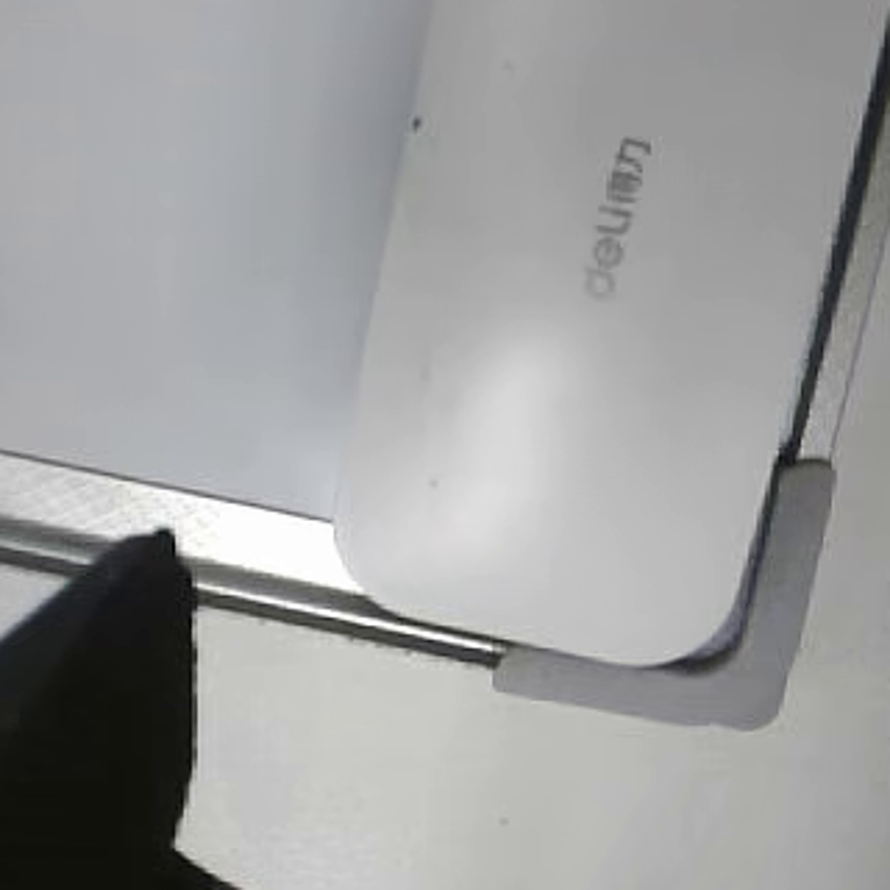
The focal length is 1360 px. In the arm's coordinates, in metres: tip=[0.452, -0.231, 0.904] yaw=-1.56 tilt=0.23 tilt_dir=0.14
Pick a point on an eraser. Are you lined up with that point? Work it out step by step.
Eraser: at (624, 187)
Spot straight below the gripper: (551, 386)
Offset right in the picture ≈ 0.011 m
Offset up in the picture ≈ 0.030 m
Picture right, in the arm's axes = (cos(yaw), sin(yaw)) = (cos(-1.56), sin(-1.56)) = (0.011, -1.000)
Picture up, in the arm's axes = (-sin(yaw), cos(yaw)) = (1.000, 0.011)
Move = offset right · picture right + offset up · picture up = 0.011 · (0.011, -1.000) + 0.030 · (1.000, 0.011) = (0.030, -0.011) m
Goal = tip + move = (0.452, -0.231) + (0.030, -0.011) = (0.482, -0.242) m
Length of the move = √(0.030² + (-0.011)²) = 0.032 m
Lined up (within 0.02 m)? 0.032 ≥ 0.02, so no
